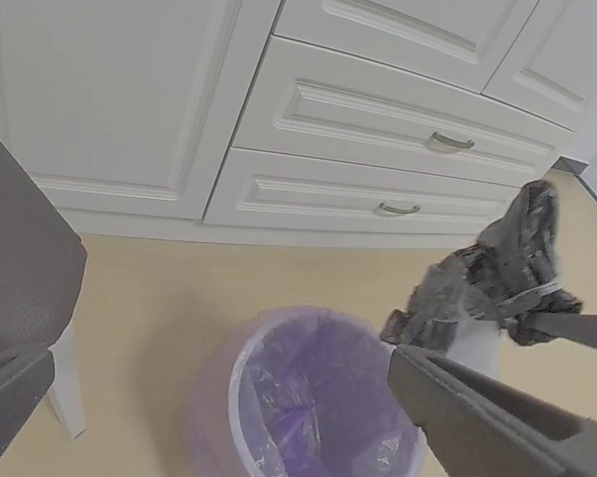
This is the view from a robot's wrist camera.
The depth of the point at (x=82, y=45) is 34.7 cm.
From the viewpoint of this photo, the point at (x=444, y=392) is 7.8 cm away.
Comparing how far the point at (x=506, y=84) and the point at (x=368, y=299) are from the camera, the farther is the point at (x=368, y=299).
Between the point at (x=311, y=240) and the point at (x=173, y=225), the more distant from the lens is the point at (x=311, y=240).
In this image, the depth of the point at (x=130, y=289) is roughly 61.1 cm.
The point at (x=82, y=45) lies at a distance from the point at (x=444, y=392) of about 46.2 cm.
